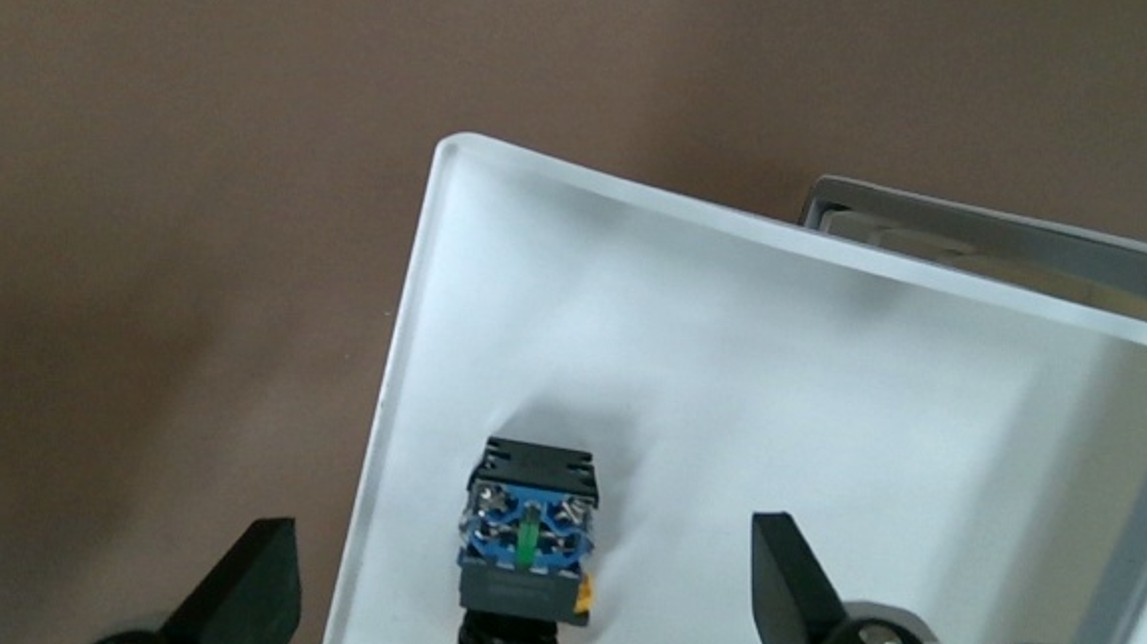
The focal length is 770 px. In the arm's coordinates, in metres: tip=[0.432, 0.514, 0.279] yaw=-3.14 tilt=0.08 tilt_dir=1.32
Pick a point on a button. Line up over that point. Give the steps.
Button: at (527, 565)
Spot straight below the gripper: (541, 400)
Error right in the image: about -0.003 m
Error up in the image: about -0.034 m
Image right, in the arm's axes = (cos(yaw), sin(yaw)) = (cos(-3.14), sin(-3.14)) = (-1.000, -0.002)
Image up, in the arm's axes = (-sin(yaw), cos(yaw)) = (0.002, -1.000)
Move = error right * image right + error up * image up = -0.003 * (-1.000, -0.002) + (-0.034) * (0.002, -1.000) = (0.003, 0.034) m
Goal = tip + move = (0.432, 0.514) + (0.003, 0.034) = (0.435, 0.548) m
Distance to move = sqrt(0.003^2 + 0.034^2) = 0.034 m
Lined up before the move (within 0.02 m)? 0.034 >= 0.02, so no
